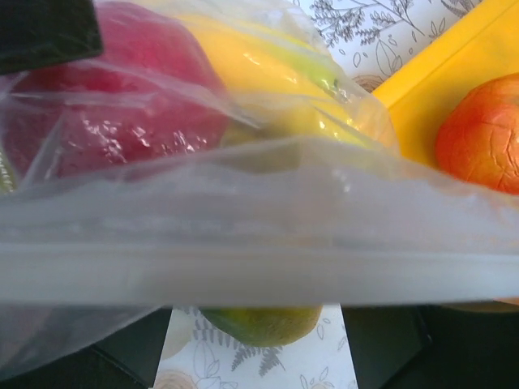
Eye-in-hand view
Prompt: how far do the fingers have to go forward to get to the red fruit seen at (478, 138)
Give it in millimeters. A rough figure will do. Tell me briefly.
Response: About 47 mm, forward only.

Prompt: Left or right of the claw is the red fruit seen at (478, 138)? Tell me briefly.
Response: right

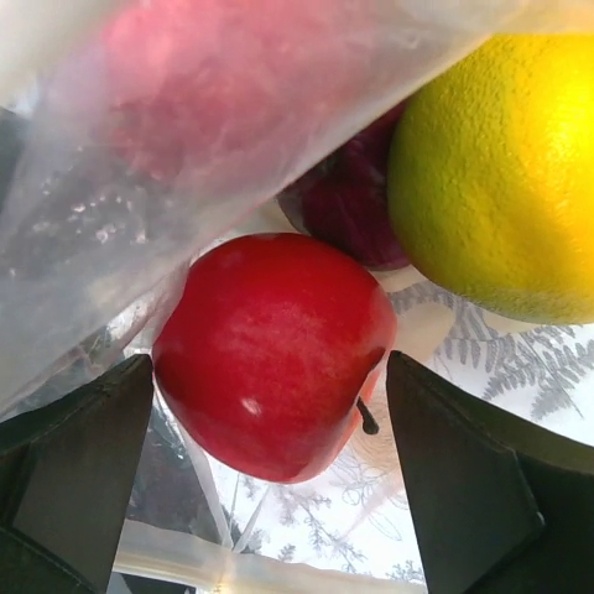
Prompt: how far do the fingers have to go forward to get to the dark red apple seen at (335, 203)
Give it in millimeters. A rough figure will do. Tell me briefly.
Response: About 34 mm, forward only.

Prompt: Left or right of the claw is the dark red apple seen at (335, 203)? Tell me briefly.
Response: right

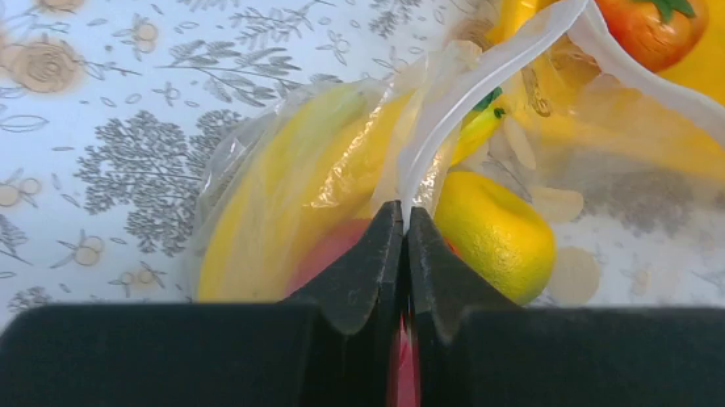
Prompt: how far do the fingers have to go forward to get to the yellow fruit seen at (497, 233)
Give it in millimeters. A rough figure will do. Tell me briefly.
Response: About 40 mm, forward only.

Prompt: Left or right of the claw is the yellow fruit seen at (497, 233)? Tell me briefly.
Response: right

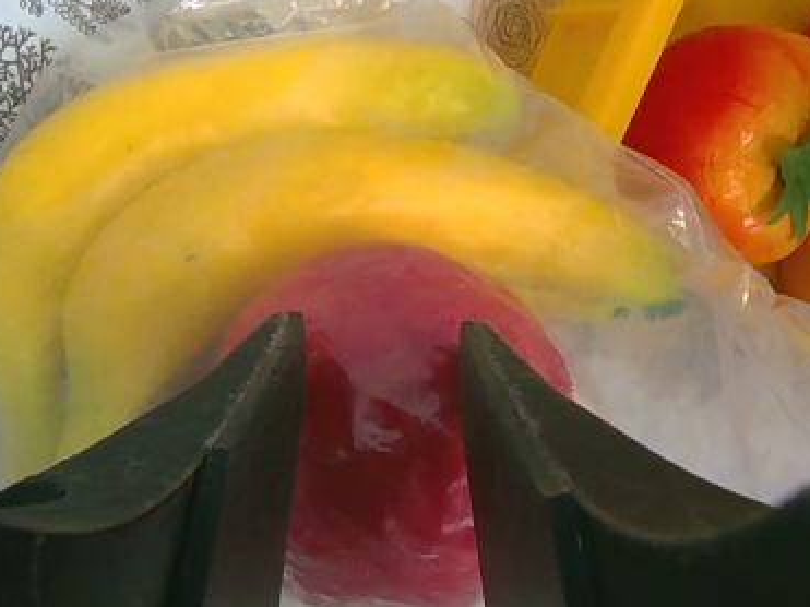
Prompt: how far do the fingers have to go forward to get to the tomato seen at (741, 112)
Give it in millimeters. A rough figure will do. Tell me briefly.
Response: About 113 mm, forward only.

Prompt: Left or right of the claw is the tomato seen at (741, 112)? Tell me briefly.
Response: right

